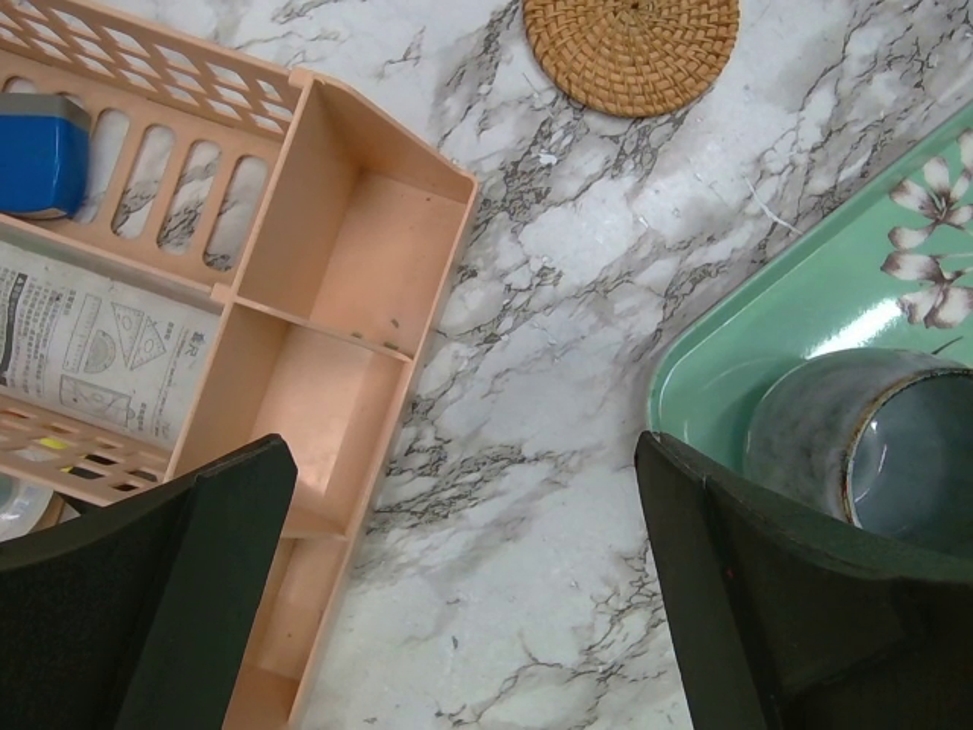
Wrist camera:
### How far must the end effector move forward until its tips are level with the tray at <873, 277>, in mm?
141 mm

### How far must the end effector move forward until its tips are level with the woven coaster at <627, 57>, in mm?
226 mm

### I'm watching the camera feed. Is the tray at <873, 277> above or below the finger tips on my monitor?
Above

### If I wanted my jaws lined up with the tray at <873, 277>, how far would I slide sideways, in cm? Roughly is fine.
Right: 20 cm

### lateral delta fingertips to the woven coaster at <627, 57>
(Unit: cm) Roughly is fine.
Right: 8 cm

